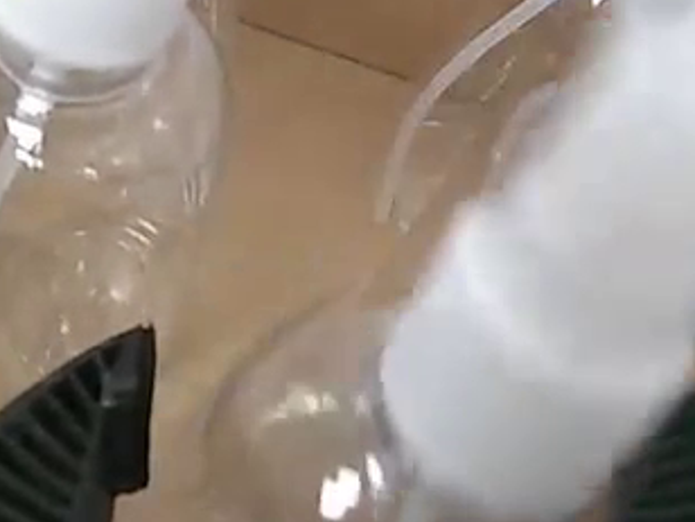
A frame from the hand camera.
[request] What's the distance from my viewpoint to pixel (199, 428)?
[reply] Approx. 20.9 cm
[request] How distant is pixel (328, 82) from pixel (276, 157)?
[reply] Approx. 2.5 cm
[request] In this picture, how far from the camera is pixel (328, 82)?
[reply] Approx. 25.0 cm
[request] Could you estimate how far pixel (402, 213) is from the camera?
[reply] Approx. 24.1 cm
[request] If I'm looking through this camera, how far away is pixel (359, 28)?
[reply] Approx. 24.3 cm
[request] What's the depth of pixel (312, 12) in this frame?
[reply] Approx. 24.3 cm
